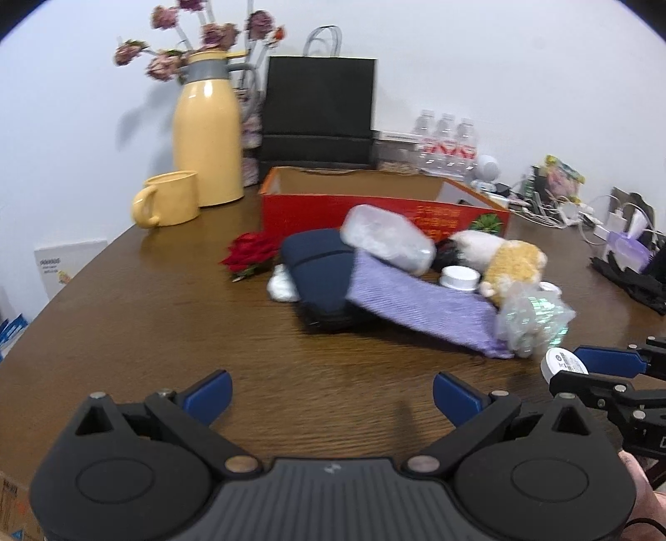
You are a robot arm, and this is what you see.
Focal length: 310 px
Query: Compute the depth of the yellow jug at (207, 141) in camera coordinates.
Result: Estimated at 47.2 cm.
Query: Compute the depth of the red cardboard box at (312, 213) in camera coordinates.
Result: Estimated at 33.9 cm.
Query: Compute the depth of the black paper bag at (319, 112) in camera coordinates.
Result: Estimated at 60.6 cm.
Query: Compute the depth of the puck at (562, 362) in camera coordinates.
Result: Estimated at 15.7 cm.
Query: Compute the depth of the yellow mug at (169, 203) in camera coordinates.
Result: Estimated at 42.8 cm.
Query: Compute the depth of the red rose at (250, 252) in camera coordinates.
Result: Estimated at 29.5 cm.
